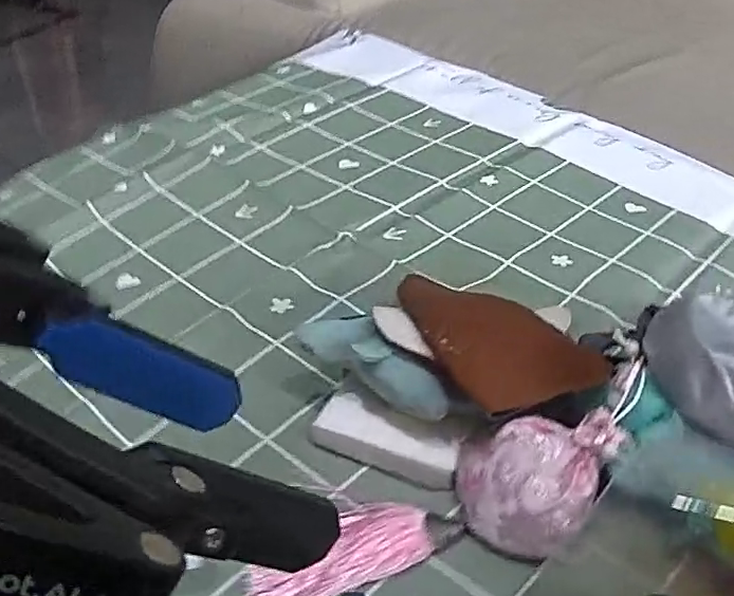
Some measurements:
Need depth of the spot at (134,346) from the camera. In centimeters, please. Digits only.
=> 18.5
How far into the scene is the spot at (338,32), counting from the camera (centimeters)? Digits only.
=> 83.5
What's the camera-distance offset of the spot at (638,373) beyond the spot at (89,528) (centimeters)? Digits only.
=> 22.5
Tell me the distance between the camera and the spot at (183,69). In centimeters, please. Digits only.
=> 101.5
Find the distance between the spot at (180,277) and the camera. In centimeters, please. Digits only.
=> 46.8
